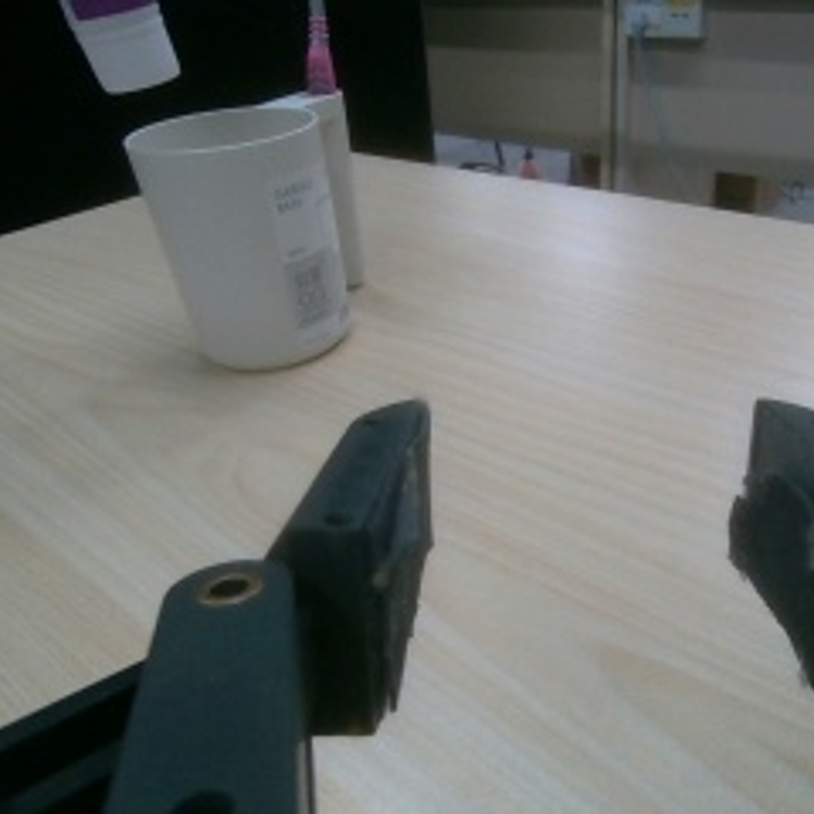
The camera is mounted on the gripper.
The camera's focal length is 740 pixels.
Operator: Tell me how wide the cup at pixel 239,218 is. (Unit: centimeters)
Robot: Edge to edge, the cup at pixel 239,218 spans 6.9cm.
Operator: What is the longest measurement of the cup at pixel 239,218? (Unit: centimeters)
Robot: The longest side of the cup at pixel 239,218 is approximately 11.7cm.
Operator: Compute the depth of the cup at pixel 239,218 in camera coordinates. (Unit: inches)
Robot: The depth of the cup at pixel 239,218 is 11.1in.
